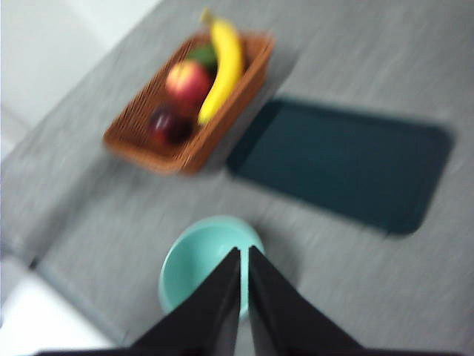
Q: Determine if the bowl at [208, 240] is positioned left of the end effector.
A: Yes
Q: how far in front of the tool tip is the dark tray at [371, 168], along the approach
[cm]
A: Roughly 28.2 cm
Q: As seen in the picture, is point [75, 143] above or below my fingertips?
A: Above
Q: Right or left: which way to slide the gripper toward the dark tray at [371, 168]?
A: Right
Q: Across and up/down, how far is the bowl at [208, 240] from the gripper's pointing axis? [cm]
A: 4.2 cm left, 14.6 cm down
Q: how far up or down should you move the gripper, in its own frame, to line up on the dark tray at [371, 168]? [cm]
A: 6.7 cm down
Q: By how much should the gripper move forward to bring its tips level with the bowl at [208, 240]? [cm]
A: Roughly 24.4 cm
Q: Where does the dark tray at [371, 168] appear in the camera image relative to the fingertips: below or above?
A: Above
